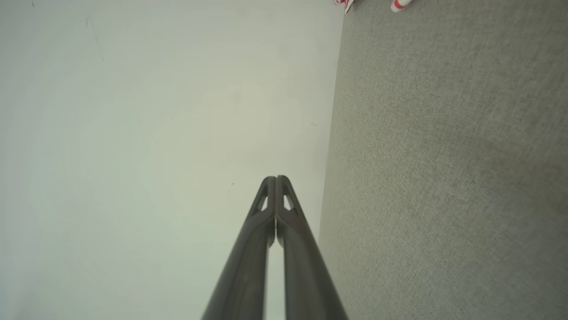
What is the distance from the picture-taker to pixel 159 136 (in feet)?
1.911

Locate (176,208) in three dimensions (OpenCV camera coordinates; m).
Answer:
(-0.319, 0.097, 0.659)

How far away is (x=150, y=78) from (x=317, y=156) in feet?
1.529

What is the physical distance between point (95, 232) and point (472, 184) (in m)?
0.913

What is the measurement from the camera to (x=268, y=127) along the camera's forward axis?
23.32 inches

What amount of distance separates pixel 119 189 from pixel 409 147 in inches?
28.36

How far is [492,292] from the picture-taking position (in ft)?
0.384

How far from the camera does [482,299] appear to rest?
0.403ft

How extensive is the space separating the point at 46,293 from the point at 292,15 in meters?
1.221

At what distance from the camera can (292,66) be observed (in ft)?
1.721

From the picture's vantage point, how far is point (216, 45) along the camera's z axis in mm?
498

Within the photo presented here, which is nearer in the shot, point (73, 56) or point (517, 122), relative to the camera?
point (517, 122)

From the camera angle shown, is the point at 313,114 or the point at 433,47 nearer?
the point at 433,47

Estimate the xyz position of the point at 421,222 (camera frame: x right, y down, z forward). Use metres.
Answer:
(0.110, 0.036, 0.170)

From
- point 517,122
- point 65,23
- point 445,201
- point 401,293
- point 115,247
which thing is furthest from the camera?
point 115,247

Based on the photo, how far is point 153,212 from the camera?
0.656m

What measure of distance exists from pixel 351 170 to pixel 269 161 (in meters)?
0.368

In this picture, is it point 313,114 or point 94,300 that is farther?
point 94,300

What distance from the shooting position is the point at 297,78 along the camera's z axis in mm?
537

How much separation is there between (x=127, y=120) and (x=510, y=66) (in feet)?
2.226

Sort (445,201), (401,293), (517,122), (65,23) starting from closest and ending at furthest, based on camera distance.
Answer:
1. (517,122)
2. (445,201)
3. (401,293)
4. (65,23)

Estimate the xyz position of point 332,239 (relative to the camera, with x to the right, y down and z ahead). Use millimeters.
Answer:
(90, 114, 392)

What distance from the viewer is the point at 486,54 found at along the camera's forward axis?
11.7cm
